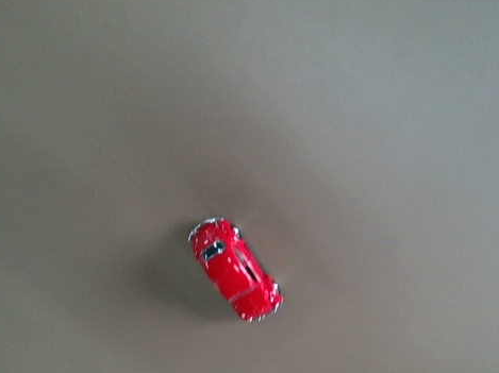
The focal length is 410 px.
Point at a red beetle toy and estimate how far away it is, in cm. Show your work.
Position in the image: (235, 269)
Endpoints: (202, 223), (266, 314)
Span in pixels = √((266 − 202)² + (314 − 223)²) = 111 px
True span ≈ 10.2 cm
Depth = focal length × true span ÷ span in pixels = 410 × 10.2 ÷ 111 = 37.7 cm
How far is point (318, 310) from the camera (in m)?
0.408
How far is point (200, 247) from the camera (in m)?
0.364
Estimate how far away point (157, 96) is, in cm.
34.9
